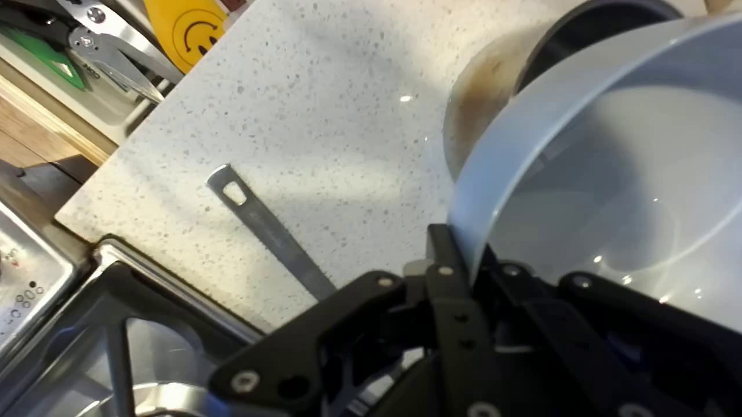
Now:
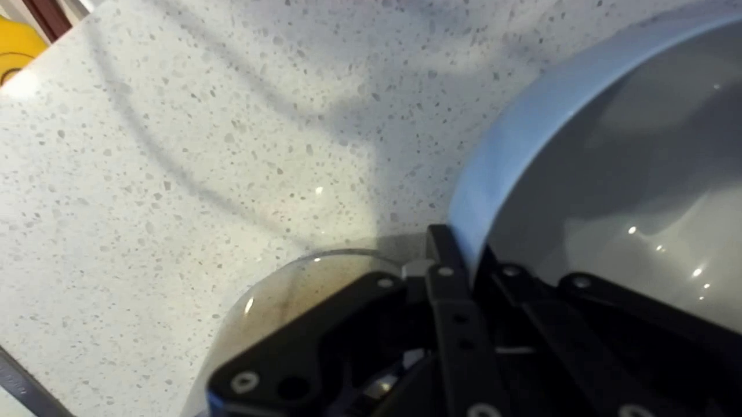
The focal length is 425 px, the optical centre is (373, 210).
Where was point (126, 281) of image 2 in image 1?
[358, 128]
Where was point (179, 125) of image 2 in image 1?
out of view
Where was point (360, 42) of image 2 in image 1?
out of view
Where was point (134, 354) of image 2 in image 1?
[364, 196]
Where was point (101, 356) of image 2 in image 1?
[341, 204]
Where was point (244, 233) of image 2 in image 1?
[434, 72]
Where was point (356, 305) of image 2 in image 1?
on the gripper
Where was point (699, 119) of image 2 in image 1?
out of view
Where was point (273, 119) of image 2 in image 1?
out of view
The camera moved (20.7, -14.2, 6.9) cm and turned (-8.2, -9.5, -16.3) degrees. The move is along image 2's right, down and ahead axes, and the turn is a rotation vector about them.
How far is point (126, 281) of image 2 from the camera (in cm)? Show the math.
Same point in image 1: (358, 128)
Lens distortion: small
Corrected for the turn = (358, 128) rotated by (8.2, 9.5, 16.3) degrees = (463, 71)
Disparity in x = 463 − 126 = 337 px
Pixels from centre = 463 − 373 = 90 px
Depth = (focal length × move right − pixels from centre × move ahead) / disparity = (425 × 20.7 − 90 × 6.9) / 337 = (8797.5 − 621) / 337 = 8176.5 / 337 = 24.3 cm
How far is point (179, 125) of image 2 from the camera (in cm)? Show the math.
Same point in image 1: out of view, so can't triangulate
Depth by eye ≈ 20.9 cm
